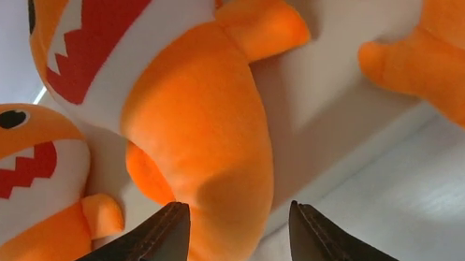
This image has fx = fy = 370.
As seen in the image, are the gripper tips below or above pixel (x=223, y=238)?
Above
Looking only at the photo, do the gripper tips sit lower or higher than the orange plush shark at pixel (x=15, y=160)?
Lower
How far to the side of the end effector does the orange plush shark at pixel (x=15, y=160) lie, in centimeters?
Left by 15 cm
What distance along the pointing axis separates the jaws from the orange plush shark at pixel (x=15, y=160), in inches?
3 in
